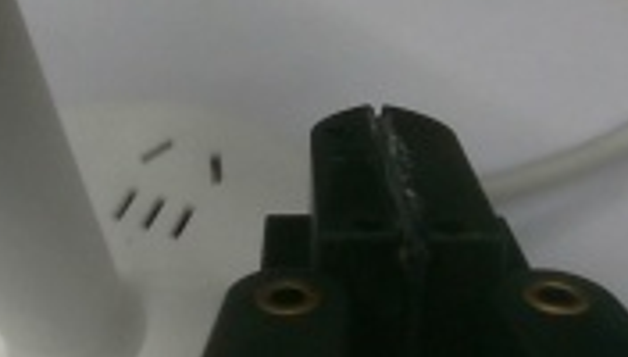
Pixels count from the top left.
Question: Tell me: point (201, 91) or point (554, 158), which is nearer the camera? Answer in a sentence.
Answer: That would be point (554, 158).

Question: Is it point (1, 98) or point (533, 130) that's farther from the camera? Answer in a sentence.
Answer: Point (533, 130) is deeper.

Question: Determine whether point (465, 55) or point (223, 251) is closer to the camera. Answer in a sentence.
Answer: That's point (223, 251).

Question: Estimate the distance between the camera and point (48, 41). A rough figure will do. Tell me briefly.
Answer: Roughly 23 centimeters from the viewpoint.

